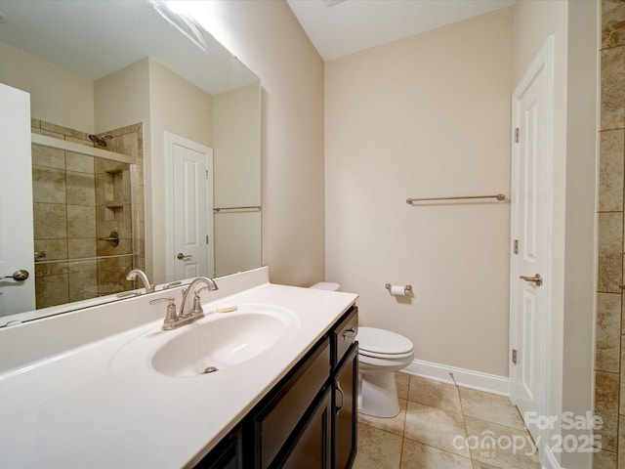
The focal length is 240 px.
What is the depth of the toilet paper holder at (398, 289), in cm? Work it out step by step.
Endpoints: (385, 288), (412, 290)
True size ~ 21.2 cm
Size in the image = sqrt((412 - 385)**2 + (290 - 288)**2) = 27 px
Depth = focal length * true size / size in the image = 240 * 21.2 / 27 = 188.4 cm
